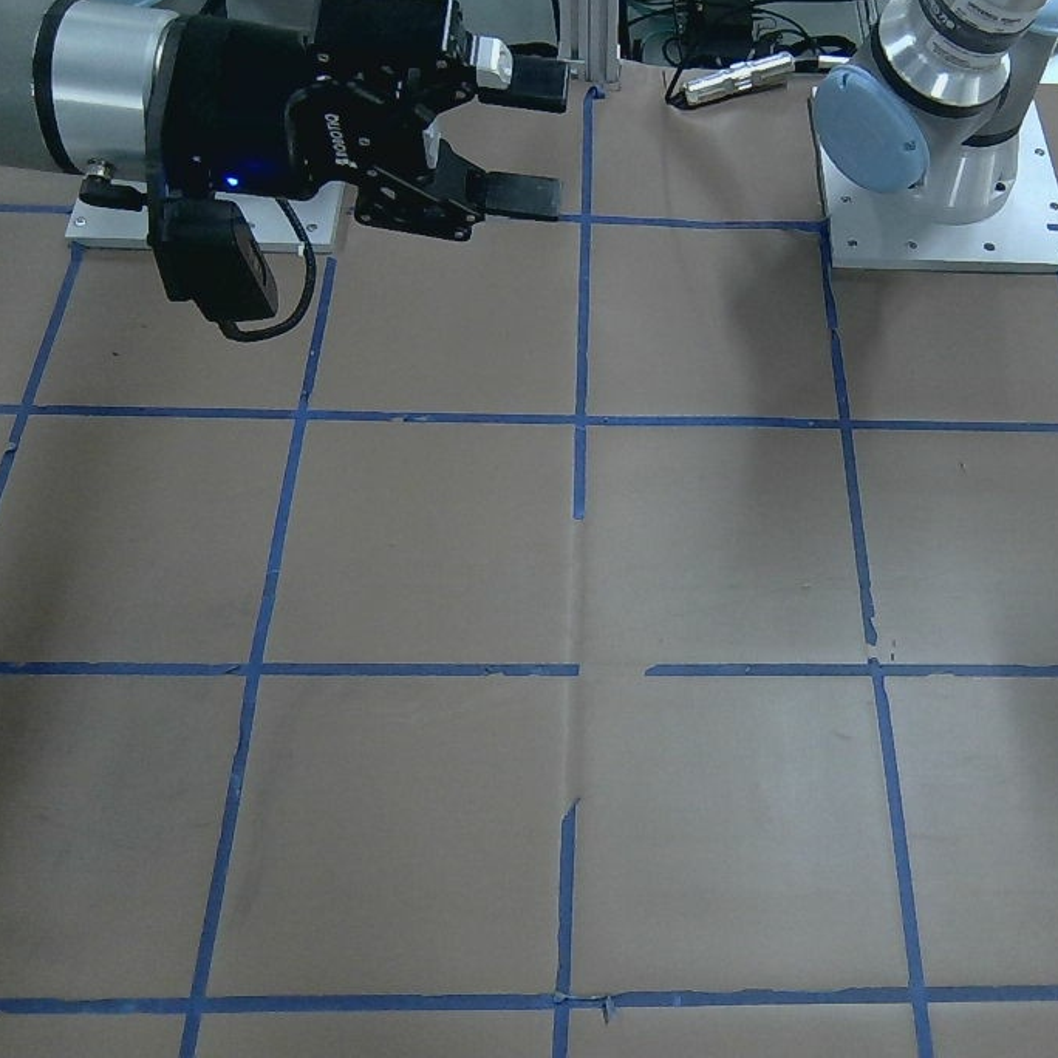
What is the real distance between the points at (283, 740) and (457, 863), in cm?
16.4
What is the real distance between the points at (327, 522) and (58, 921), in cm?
34.6
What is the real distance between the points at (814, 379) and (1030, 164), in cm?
37.6
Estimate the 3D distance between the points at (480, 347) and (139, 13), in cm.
54.3
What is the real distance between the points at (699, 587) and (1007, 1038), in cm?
39.4
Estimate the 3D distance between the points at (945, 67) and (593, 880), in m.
0.671
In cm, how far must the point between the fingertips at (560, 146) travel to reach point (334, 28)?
11.4
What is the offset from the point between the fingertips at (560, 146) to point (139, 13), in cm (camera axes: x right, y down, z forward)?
-17.7, -4.3, -4.4
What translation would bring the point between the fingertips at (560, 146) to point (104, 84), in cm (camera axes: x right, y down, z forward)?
-18.7, -0.8, -5.3
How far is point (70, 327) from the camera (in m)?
0.993
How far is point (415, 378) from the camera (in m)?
0.985
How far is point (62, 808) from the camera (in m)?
0.779
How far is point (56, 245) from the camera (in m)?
1.041
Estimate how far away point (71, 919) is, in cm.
74.3
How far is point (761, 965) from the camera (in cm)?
74.8
